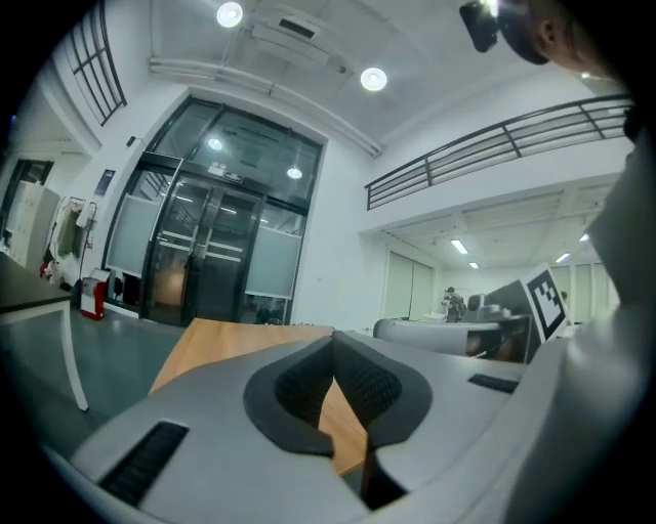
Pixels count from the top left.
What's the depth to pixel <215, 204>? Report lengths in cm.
Around 213.5 centimeters.
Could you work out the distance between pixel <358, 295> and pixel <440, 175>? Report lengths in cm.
Roughly 278.0 centimeters.
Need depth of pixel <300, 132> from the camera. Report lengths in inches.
It's about 118.9 inches away.
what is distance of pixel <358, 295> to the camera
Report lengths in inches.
Pixel <358, 295> sits about 130.1 inches away.
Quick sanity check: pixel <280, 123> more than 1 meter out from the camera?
Yes.
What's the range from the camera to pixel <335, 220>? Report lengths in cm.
Roughly 309.4 centimeters.
